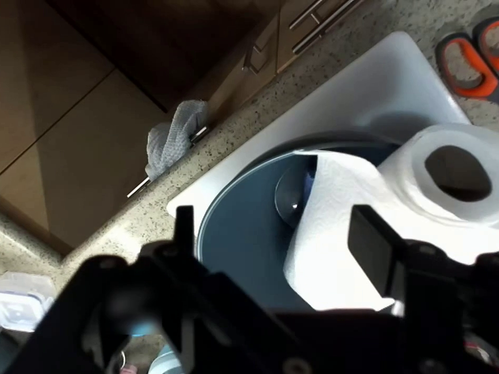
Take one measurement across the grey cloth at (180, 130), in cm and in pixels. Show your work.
Physical span ≈ 13.4 cm
Edges: (147, 160), (207, 107)
Span in pixels = √((207 − 147)² + (160 − 107)²) = 80 px
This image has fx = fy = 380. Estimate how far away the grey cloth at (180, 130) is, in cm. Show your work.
Distance from the camera = focal length × physical span / span in pixels = 380 × 13.4 / 80 = 63.6 cm
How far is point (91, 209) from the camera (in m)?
0.845
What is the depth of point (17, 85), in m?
0.893
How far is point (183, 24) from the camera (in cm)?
121.5
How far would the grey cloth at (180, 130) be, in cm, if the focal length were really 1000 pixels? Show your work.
Distance from the camera = focal length × physical span / span in pixels = 1000 × 13.4 / 80 = 167.5 cm
